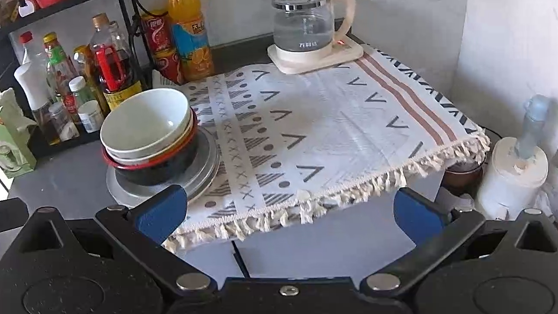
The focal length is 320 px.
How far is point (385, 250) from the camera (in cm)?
66.3
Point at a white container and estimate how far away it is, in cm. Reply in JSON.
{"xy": [512, 181], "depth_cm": 73.4}
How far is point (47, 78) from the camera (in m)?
0.579
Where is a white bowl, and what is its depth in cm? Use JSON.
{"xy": [151, 119], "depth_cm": 51.1}
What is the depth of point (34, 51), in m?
0.615
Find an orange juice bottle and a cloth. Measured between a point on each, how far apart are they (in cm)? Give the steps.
Orange juice bottle: pixel (190, 35), depth ≈ 71.1 cm
Cloth: pixel (310, 144), depth ≈ 56.3 cm
Gap across the image ≈ 35.6 cm
Depth gap = 71.1 - 56.3 = 14.8 cm
Total distance = sqrt(gap across the image^2 + depth gap^2) = sqrt(35.6^2 + 14.8^2) = 38.6 cm
